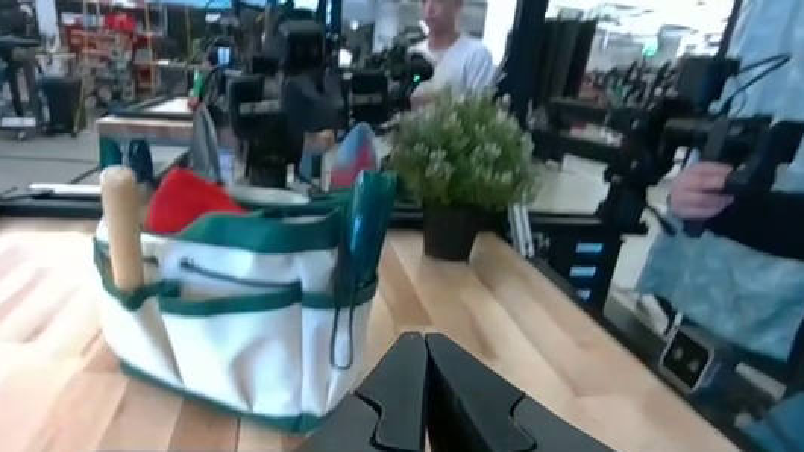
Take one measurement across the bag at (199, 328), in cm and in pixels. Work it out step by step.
True size ≈ 18.5 cm
Edges: (106, 339), (369, 309)
Apparent size = √((369 − 106)² + (339 − 309)²) = 265 px
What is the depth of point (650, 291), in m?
3.14
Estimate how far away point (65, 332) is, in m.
0.44
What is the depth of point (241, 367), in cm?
31.1
